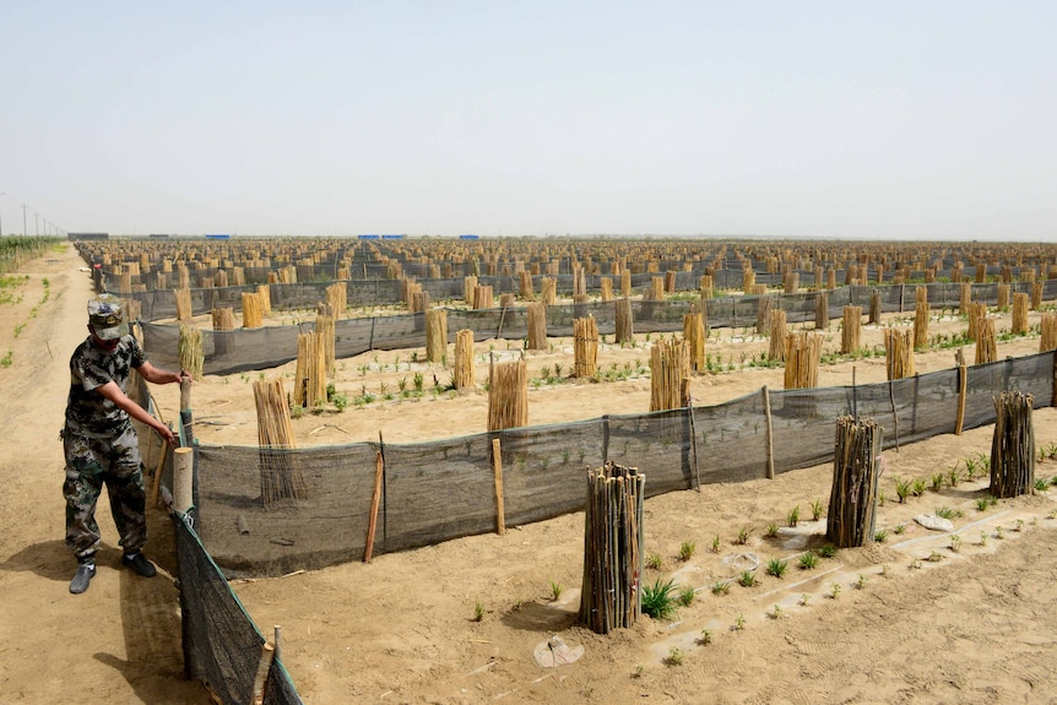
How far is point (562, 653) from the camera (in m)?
4.73
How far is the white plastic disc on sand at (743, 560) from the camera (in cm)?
608.2
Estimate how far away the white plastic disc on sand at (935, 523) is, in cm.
680.1
